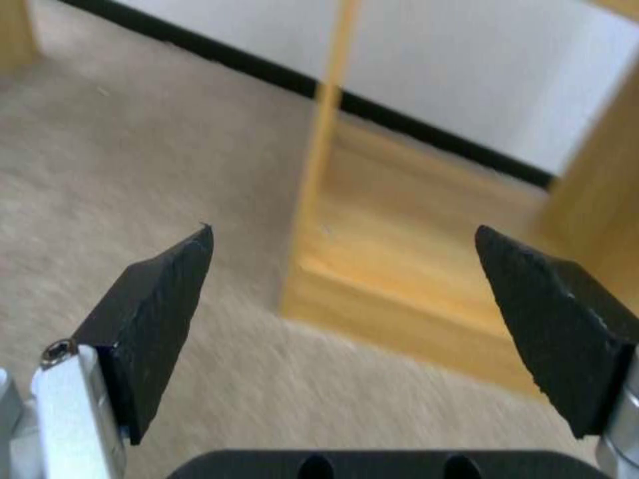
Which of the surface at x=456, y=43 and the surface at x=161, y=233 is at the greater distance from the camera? the surface at x=456, y=43
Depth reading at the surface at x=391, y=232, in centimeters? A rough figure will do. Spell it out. fifty-three centimetres
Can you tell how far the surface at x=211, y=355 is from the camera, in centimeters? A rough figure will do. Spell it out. forty-three centimetres
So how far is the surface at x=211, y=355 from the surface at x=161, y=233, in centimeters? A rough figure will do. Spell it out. twenty centimetres
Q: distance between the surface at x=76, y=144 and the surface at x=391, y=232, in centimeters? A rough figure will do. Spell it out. sixty centimetres
